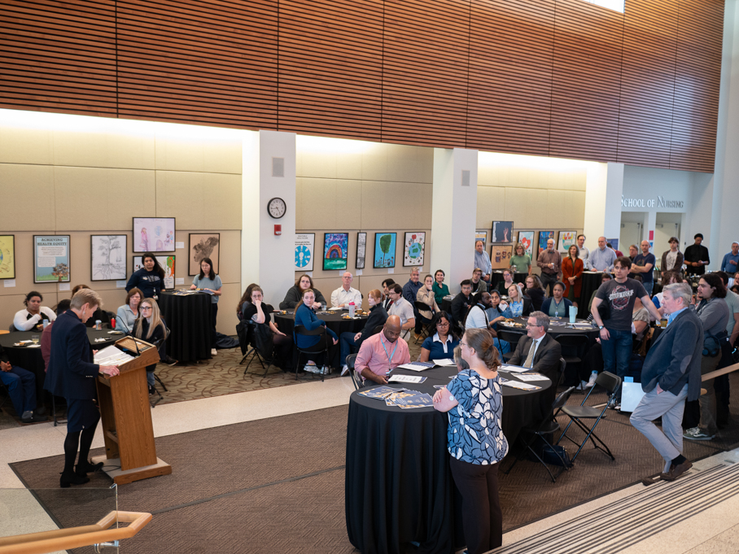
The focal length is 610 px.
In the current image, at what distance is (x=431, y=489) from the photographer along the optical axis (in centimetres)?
417

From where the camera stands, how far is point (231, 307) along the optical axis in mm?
11202

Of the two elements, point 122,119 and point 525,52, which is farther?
point 525,52

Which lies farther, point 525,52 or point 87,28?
point 525,52

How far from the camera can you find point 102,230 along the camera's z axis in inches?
386

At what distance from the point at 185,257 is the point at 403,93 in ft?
17.1

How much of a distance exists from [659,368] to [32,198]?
28.5 ft

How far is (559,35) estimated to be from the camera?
1419 cm

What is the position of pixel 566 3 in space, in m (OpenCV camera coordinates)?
(4.58, -6.37, 14.25)

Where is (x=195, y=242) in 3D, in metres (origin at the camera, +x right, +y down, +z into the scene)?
(-3.03, -0.60, 10.70)

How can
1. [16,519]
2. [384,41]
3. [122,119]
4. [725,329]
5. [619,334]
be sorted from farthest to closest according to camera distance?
[384,41] > [122,119] > [619,334] > [725,329] > [16,519]

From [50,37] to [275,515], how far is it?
24.0ft

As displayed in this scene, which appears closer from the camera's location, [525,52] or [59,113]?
[59,113]

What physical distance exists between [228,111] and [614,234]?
11.0 m

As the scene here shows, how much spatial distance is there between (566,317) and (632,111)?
9087mm

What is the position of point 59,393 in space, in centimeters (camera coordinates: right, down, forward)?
(-255, 95, 503)

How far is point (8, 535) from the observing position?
8.15ft

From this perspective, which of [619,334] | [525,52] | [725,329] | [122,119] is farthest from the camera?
[525,52]

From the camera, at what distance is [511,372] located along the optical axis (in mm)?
5961

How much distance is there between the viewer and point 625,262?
804 cm

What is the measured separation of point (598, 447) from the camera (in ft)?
20.3

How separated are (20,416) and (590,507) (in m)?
5.90

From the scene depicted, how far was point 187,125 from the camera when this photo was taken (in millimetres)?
10415
